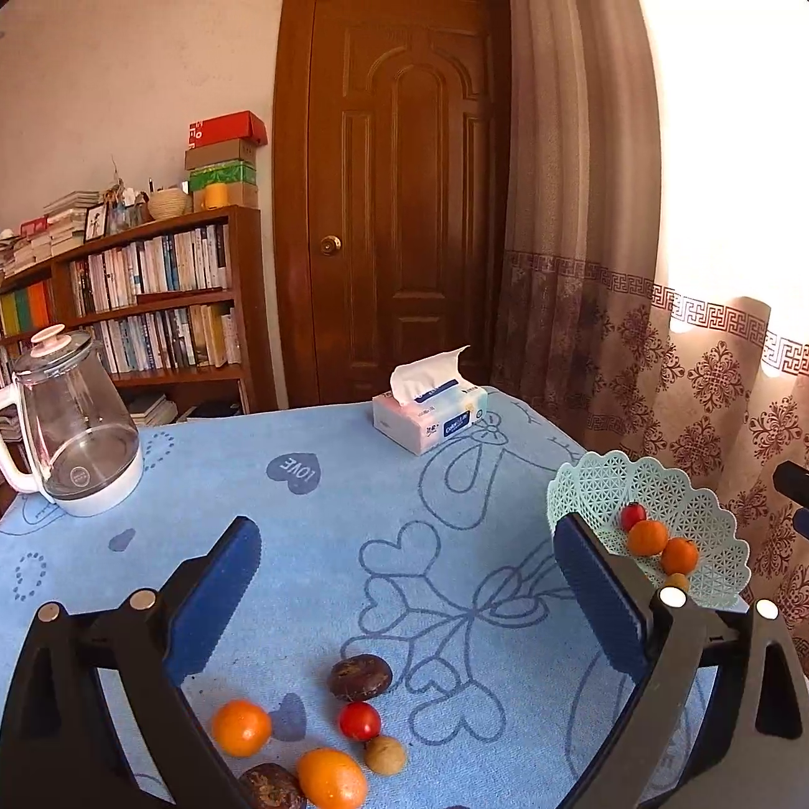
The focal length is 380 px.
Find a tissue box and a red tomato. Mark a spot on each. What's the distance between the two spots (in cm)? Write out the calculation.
Tissue box: pixel (440, 414), depth ≈ 45.6 cm
Red tomato: pixel (360, 723), depth ≈ 17.0 cm
Gap across the image ≈ 19.4 cm
Depth gap = 45.6 - 17.0 = 28.6 cm
Distance = sqrt(gap across the image^2 + depth gap^2) = sqrt(19.4^2 + 28.6^2) = 34.6 cm
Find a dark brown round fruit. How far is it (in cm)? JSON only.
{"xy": [360, 678], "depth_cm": 19.1}
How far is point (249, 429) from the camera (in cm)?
49.3
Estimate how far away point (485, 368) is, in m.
1.454
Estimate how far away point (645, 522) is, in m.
0.294
